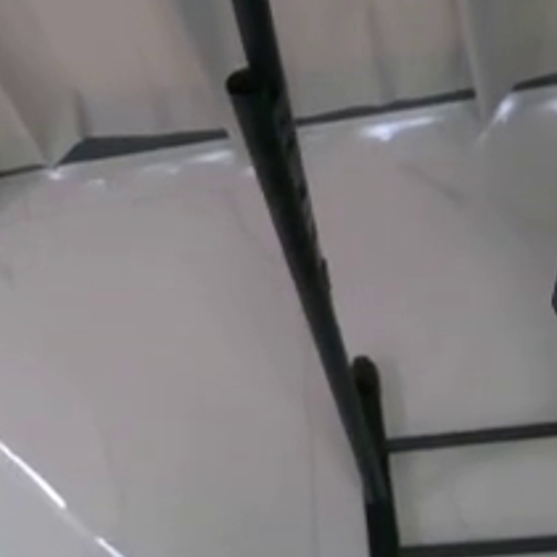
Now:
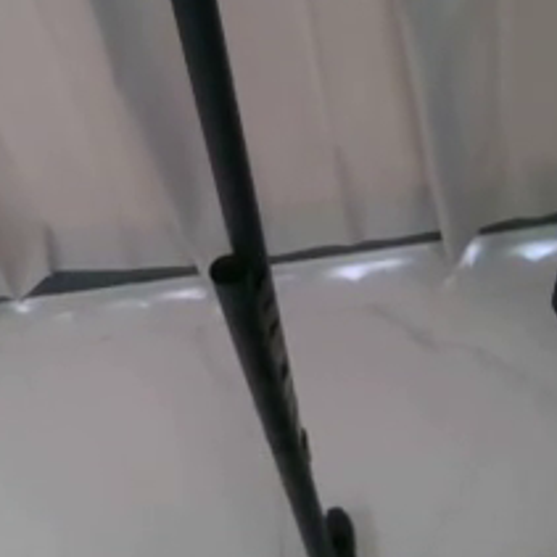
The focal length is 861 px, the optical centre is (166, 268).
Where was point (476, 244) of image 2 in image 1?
[510, 100]
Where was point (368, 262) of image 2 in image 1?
[399, 121]
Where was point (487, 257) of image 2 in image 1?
[520, 113]
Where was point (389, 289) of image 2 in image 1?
[420, 146]
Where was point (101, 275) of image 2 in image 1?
[132, 141]
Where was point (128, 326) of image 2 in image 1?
[159, 190]
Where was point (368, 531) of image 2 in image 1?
[393, 379]
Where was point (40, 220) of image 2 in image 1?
[70, 85]
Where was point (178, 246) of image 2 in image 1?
[206, 108]
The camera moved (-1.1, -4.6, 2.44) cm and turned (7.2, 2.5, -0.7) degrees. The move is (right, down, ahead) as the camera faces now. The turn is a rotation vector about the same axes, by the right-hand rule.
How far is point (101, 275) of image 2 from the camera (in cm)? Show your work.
Match in image 1: (132, 141)
Lens distortion: small
Without the rotation = (132, 141) rotated by (-7.2, -2.5, 0.7) degrees = (96, 249)
Disparity in y = 249 - 275 = -26 px
Pixels from centre = 249 - 268 = -19 px
Depth = (focal length * move down - pixels from centre * move ahead) / disparity = (861 * (-4.6) - (-19) * 2.44) / (-26) = (-3960.6 - (-46.36)) / (-26) = -3914.24 / (-26) = 150.5 cm
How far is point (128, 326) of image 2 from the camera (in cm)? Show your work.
Match in image 1: (159, 190)
Lens distortion: small
Without the rotation = (159, 190) rotated by (-7.2, -2.5, 0.7) degrees = (122, 298)
Disparity in y = 298 - 326 = -28 px
Pixels from centre = 298 - 268 = 30 px
Depth = (focal length * move down - pixels from centre * move ahead) / disparity = (861 * (-4.6) - 30 * 2.44) / (-28) = (-3960.6 - 73.2) / (-28) = -4033.8 / (-28) = 144.1 cm
